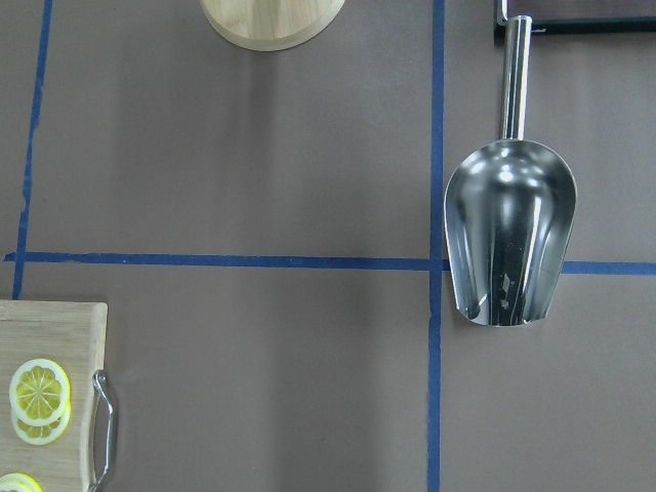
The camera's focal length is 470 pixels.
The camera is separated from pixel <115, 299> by 447 millimeters.
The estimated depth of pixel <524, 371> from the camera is 385 millimeters.
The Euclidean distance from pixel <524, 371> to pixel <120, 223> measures 386 millimeters.
